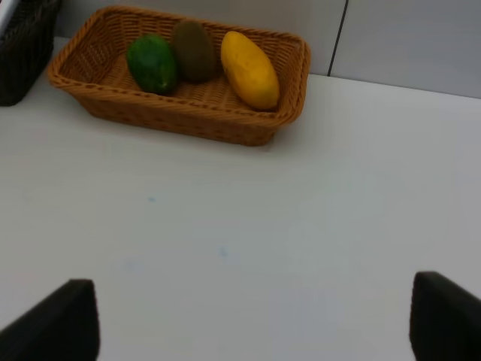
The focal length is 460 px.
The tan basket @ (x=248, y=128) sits forty-two centimetres from the gripper's fingertips.
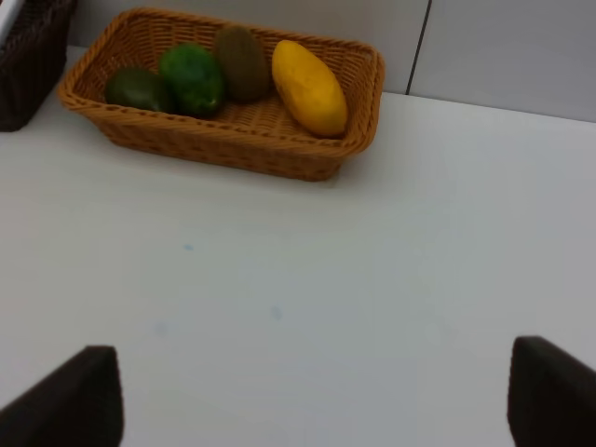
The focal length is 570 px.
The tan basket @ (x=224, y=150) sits forty-four centimetres from the gripper's fingertips.
